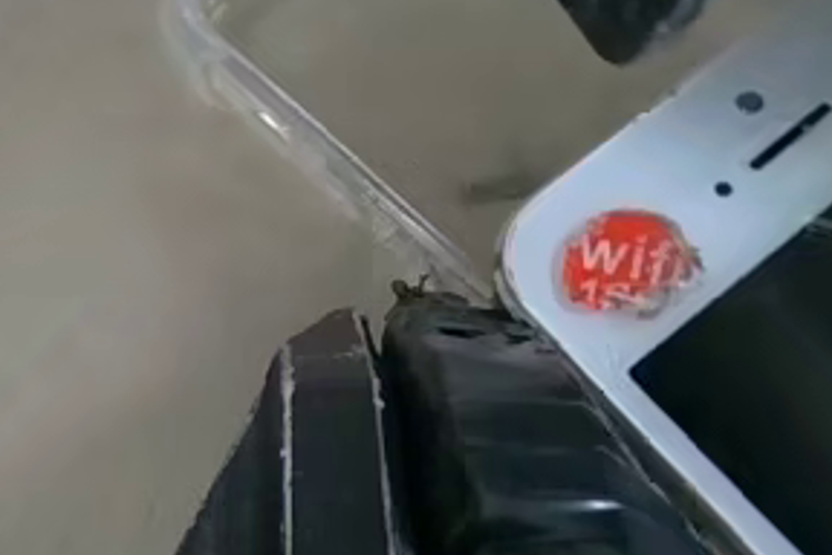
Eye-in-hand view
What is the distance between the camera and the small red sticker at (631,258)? 96mm
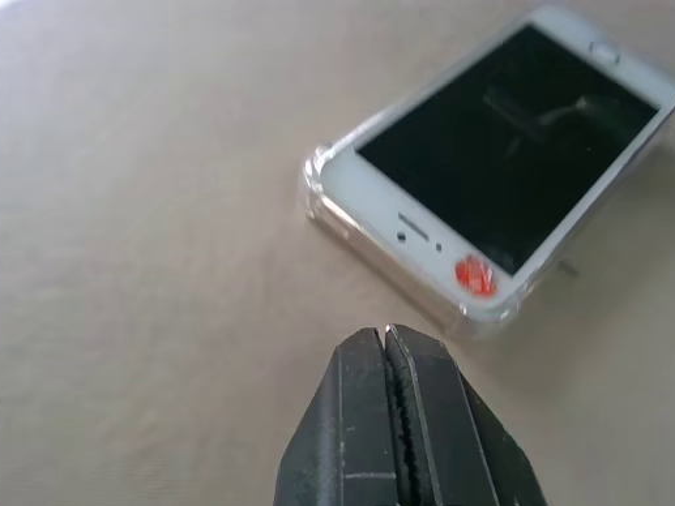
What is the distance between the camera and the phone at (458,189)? 133mm
